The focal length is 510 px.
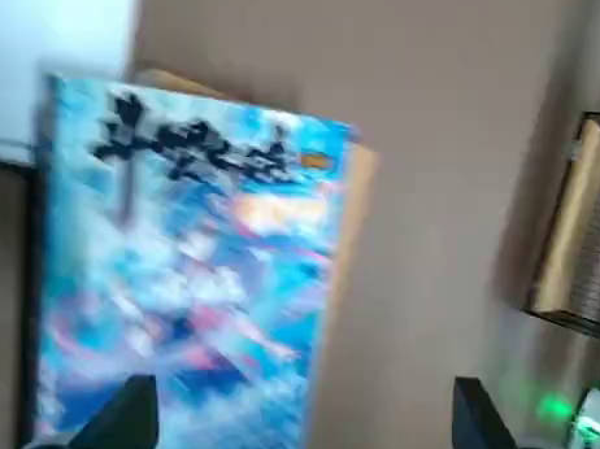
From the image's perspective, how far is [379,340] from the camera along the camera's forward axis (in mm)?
435

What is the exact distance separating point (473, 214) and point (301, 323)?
28.7 centimetres

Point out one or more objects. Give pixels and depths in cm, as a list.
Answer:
- book (191,293): 23.8 cm

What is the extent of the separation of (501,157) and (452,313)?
0.571 feet

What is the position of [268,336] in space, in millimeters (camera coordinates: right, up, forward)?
(-17, -61, 276)

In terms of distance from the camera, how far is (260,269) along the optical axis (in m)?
0.260

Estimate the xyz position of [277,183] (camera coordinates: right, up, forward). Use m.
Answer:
(-0.011, 0.020, 0.251)

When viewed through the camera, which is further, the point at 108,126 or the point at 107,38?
the point at 107,38

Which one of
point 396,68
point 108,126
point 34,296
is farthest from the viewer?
point 396,68

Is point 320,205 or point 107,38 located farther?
point 320,205

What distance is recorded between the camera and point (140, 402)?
0.434 feet

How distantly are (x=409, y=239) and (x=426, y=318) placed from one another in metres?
0.104

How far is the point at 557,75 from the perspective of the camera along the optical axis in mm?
574

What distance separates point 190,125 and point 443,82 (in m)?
0.263

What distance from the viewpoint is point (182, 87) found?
0.781ft

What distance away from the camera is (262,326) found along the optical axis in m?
0.272

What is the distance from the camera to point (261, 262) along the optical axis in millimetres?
259

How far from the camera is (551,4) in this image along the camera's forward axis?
51.4cm
